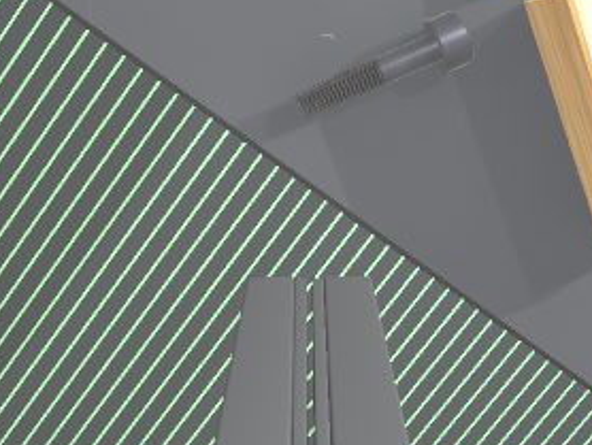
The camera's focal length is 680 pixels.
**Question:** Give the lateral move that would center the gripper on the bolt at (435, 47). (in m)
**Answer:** 0.03 meters to the right

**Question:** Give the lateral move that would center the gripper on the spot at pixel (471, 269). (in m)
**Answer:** 0.05 meters to the right

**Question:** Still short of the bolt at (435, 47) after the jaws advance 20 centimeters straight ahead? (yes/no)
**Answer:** no

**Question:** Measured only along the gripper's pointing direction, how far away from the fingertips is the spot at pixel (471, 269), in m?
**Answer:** 0.10 meters

